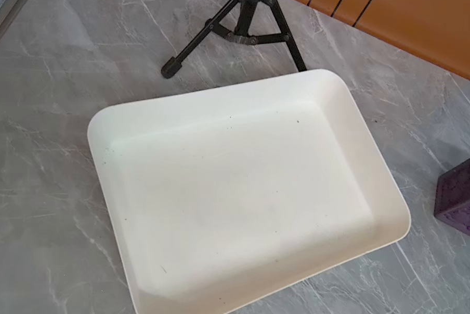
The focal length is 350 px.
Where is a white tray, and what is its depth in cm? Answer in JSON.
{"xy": [248, 185], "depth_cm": 35.6}
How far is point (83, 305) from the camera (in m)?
0.28
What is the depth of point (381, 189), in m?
0.36
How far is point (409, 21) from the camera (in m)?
0.49
